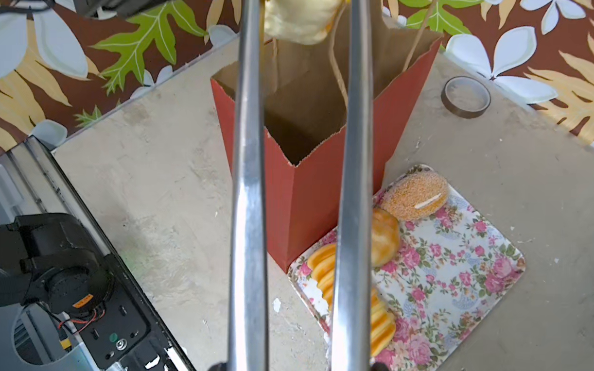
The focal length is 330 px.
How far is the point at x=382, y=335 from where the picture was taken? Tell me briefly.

Depth: 15.8 in.

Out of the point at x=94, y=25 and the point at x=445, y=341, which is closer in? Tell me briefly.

It looks like the point at x=445, y=341 is nearer.

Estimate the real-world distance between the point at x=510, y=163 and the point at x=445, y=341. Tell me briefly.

approx 12.6 in

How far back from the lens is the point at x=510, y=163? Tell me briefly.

It's roughly 22.7 in from the lens.

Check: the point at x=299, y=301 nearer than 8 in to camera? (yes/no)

No.

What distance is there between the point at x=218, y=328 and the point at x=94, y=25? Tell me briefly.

Roughly 19.4 in in a straight line.

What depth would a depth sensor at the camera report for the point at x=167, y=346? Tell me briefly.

16.7 in from the camera.

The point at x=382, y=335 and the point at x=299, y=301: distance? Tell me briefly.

Close to 4.7 in.

